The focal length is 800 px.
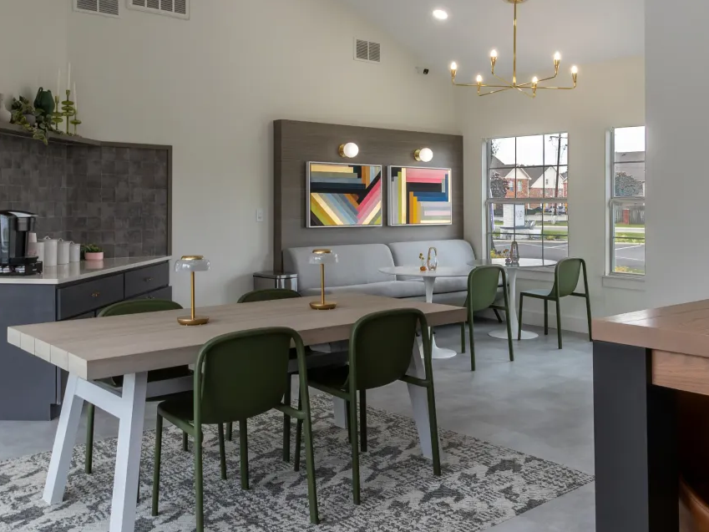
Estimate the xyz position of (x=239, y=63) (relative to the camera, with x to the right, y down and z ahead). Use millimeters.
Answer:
(-1004, -1760, 7113)

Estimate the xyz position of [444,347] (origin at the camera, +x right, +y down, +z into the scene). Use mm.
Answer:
(774, 704, 6788)

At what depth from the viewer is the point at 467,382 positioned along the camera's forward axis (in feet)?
18.0

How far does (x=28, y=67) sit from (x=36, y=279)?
1609 millimetres

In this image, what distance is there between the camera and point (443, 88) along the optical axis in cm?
863

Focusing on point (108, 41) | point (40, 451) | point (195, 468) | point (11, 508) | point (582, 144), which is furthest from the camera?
point (582, 144)

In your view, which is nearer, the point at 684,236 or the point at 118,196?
the point at 684,236

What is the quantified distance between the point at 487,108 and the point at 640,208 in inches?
79.7

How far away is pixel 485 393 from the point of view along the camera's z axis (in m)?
5.12

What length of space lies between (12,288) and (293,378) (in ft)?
6.34

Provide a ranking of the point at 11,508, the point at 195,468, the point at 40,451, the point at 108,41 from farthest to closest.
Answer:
the point at 108,41 → the point at 40,451 → the point at 11,508 → the point at 195,468

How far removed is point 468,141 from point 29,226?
16.7ft

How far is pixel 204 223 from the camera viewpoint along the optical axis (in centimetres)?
691

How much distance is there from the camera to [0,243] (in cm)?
476

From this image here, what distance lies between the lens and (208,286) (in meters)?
6.97

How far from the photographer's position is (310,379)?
365 cm

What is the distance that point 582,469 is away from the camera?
359 centimetres

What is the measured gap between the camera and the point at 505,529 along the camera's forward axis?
2.92 m

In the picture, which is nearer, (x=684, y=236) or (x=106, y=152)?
(x=684, y=236)

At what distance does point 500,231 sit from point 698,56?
4510 mm

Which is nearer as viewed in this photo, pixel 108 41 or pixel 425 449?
pixel 425 449

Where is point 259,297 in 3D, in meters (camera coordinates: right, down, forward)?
(-0.50, 0.17, 4.24)

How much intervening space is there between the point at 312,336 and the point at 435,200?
549cm
